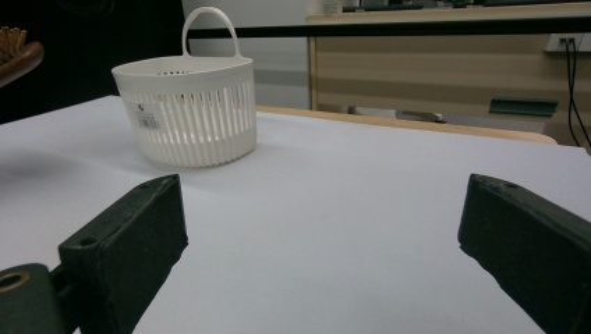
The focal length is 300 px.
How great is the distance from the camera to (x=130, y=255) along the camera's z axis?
0.212ft

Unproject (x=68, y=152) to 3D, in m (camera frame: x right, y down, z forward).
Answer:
(-0.292, -0.019, 0.388)

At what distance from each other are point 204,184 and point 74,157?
20.0 cm

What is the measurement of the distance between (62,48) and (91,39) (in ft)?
0.418

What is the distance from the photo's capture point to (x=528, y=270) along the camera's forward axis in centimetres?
7.1

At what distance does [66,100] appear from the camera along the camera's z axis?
4.359 ft

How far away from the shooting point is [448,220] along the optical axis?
0.751 ft

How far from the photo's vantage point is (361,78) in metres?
1.431

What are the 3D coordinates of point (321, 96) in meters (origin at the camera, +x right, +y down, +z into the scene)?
(0.138, -0.363, 1.565)

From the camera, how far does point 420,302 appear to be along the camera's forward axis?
167 millimetres

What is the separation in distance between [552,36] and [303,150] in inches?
47.95

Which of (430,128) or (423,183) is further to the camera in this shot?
(430,128)

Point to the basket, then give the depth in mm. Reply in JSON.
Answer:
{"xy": [187, 110], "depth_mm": 294}

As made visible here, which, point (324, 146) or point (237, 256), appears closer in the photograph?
point (237, 256)

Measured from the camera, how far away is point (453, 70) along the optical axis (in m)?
1.250

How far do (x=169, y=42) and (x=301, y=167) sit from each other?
1.444 metres

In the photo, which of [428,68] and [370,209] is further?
[428,68]

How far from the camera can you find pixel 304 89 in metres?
1.559
